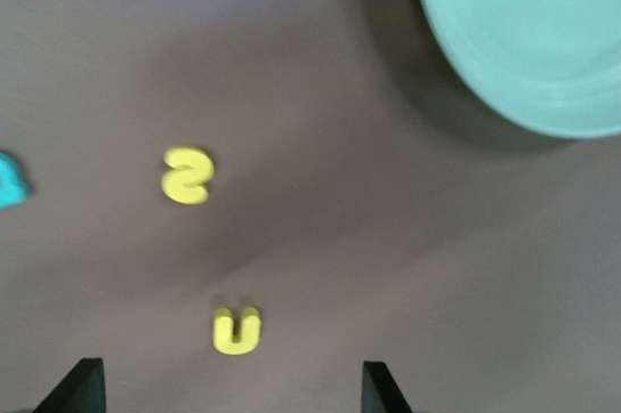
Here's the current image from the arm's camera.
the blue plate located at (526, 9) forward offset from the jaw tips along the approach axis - 51 millimetres
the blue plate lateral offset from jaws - 129 millimetres right
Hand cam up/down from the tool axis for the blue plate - up
